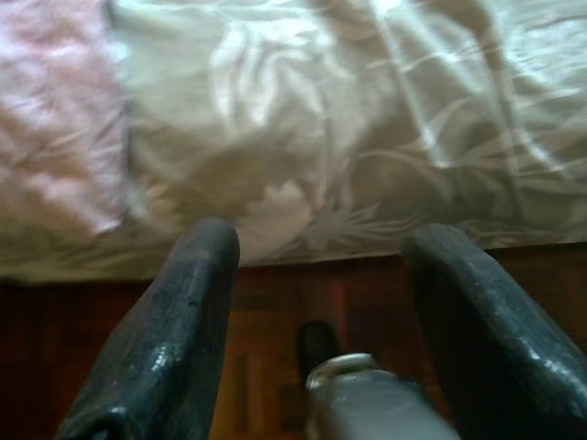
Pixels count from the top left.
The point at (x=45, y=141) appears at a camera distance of 10 inches.
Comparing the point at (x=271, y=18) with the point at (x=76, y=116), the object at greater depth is the point at (x=271, y=18).
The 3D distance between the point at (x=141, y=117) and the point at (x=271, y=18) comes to 5 inches.
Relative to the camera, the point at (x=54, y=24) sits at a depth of 10 inches.
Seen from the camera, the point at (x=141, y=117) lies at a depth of 10 inches.
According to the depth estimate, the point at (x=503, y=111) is 11 inches from the camera.
